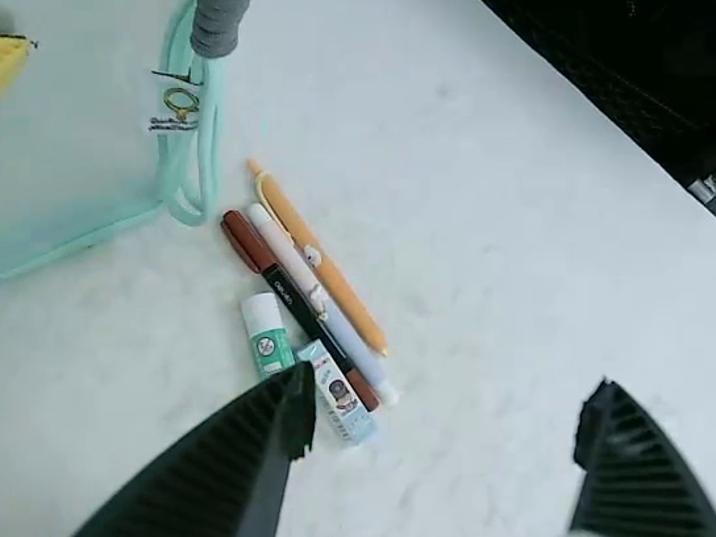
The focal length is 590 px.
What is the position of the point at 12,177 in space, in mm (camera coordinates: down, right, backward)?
(-49, -184, -319)

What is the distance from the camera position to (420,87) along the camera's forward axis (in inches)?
17.20

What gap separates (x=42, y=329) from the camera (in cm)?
29.8

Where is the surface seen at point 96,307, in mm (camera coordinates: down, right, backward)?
(20, -136, -311)

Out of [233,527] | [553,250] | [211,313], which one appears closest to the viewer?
[233,527]

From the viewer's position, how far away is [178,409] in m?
0.307

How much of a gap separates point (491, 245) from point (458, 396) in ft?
0.361

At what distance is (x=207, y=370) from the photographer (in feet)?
1.043

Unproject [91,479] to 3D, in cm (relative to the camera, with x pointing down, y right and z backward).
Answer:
(10.1, -12.7, -28.2)

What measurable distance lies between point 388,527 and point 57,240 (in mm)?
236

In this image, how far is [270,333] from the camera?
0.322 meters

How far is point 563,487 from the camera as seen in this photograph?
36.5cm

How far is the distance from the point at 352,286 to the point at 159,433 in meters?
0.137

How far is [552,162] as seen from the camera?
1.496 ft

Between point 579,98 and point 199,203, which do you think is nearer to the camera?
point 199,203

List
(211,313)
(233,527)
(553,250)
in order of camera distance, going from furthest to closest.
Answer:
(553,250) → (211,313) → (233,527)

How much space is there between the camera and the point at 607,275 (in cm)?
43.6

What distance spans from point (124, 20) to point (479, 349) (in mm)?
304

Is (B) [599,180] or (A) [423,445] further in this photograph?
(B) [599,180]

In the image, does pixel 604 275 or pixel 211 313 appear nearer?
pixel 211 313

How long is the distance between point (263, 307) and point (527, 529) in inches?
8.00

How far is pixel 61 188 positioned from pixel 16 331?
81mm

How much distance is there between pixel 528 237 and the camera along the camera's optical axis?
42.4cm
